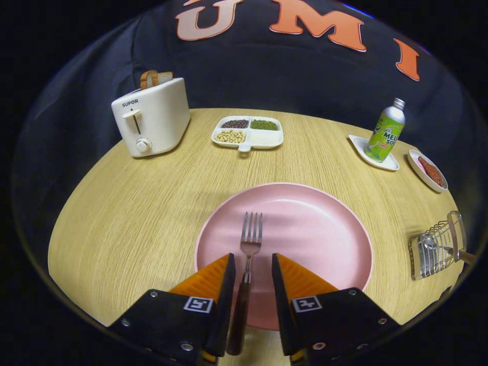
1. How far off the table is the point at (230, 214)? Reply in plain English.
It's 0.6 inches up.
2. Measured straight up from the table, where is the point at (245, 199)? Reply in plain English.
It's 0.8 inches up.
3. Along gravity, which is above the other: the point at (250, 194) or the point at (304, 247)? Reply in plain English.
It's the point at (250, 194).
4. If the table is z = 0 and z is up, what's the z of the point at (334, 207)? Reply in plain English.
Its height is 0.8 inches.
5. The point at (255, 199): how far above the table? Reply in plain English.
Its height is 0.6 inches.
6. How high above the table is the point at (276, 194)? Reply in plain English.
Its height is 0.6 inches.
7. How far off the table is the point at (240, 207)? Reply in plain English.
It's 0.6 inches up.
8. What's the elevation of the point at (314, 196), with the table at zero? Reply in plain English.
Its height is 0.8 inches.
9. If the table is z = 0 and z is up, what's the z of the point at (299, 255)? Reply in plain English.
It's 0.0 inches up.
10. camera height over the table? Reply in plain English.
It's 7.6 inches up.
